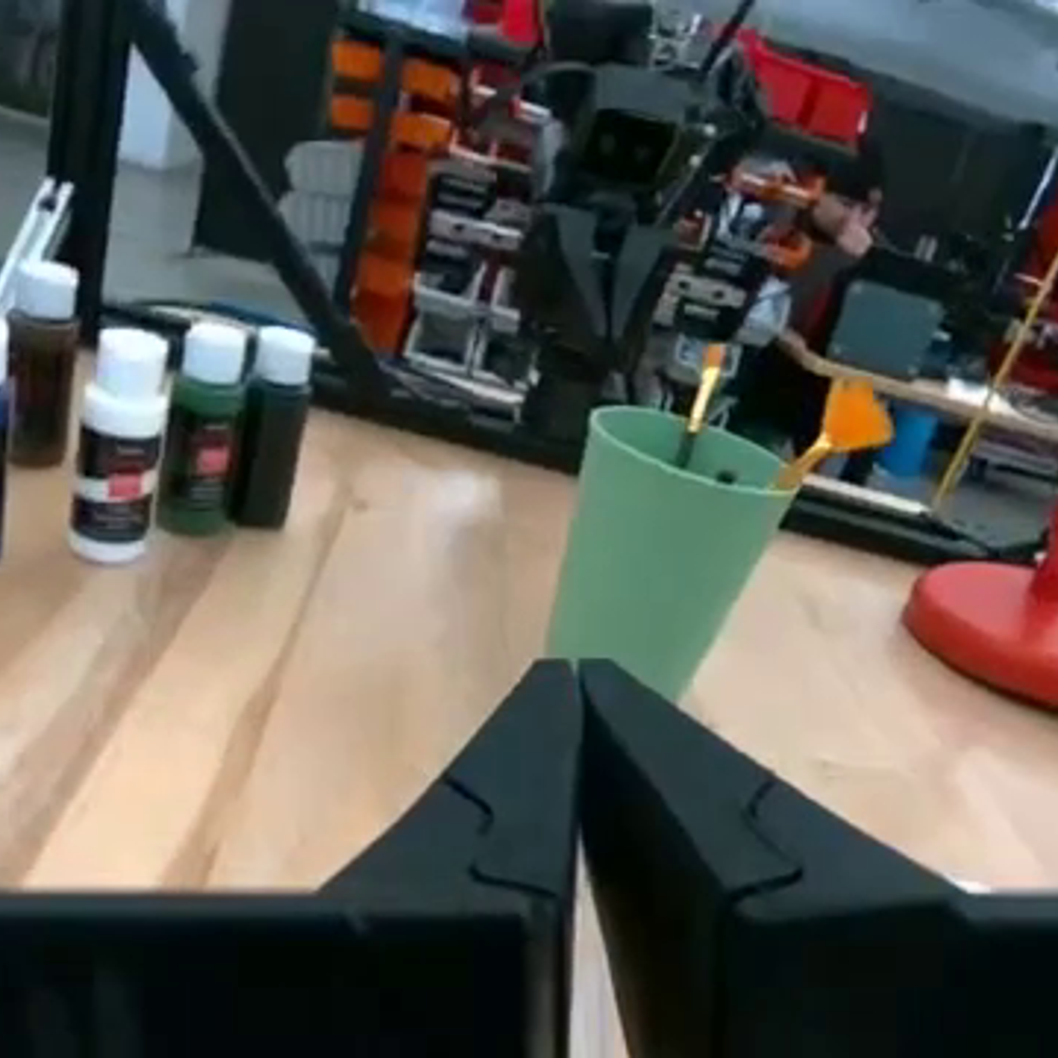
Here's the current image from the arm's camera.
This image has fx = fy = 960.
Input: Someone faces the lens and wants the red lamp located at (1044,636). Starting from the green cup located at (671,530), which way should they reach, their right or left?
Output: left
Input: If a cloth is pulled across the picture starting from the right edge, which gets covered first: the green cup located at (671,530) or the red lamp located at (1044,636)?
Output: the red lamp
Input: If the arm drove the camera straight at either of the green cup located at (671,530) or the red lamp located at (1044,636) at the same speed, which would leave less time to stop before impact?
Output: the green cup
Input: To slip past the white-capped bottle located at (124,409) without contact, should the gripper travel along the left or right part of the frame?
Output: right
